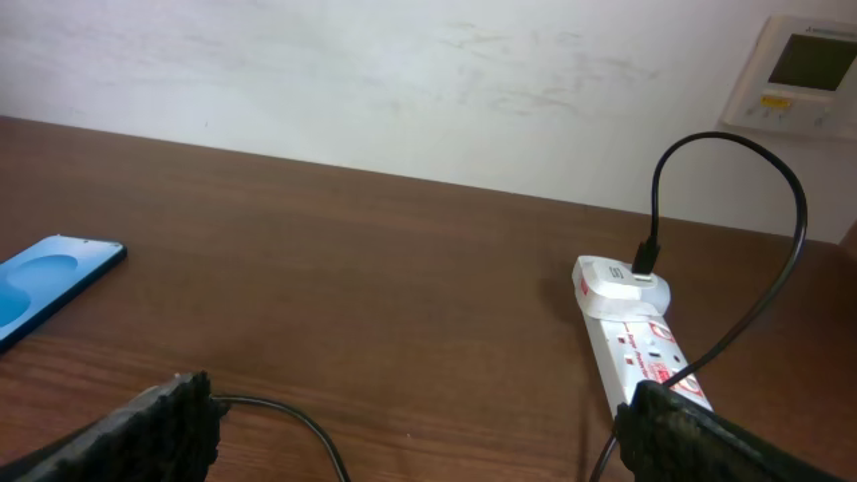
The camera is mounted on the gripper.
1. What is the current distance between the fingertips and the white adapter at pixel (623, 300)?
~29.7 cm.
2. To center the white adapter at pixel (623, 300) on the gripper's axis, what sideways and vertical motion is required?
15.7 cm to the right / 11.7 cm down.
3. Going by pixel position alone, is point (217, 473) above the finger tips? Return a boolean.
False.
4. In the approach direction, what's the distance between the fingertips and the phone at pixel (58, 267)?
~23.9 cm.
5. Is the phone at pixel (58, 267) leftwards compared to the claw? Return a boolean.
True
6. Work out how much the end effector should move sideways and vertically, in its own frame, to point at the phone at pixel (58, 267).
30.4 cm to the left / 9.7 cm down.
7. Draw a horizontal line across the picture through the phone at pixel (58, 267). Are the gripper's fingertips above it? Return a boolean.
False.
